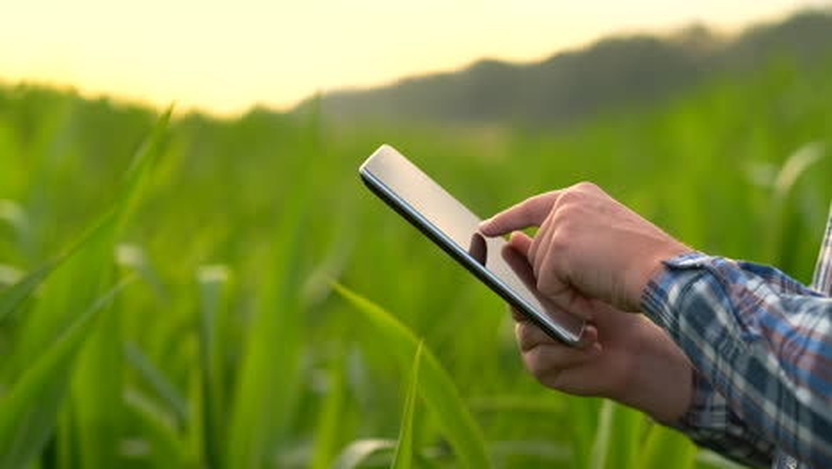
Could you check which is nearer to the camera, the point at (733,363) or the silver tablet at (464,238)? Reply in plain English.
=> Between the silver tablet at (464,238) and the point at (733,363), the nearer to the camera turns out to be the point at (733,363).
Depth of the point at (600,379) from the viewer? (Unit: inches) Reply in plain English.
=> The estimated depth of the point at (600,379) from the camera is 54.9 in.
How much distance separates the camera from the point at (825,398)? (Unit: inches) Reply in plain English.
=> The distance from the camera to the point at (825,398) is 40.2 in.
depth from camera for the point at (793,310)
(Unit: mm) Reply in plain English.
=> Looking through the camera, the point at (793,310) is about 1062 mm away.
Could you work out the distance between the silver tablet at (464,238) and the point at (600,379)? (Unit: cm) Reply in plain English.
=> In the real scene, the silver tablet at (464,238) and the point at (600,379) are separated by 21.1 cm, point to point.
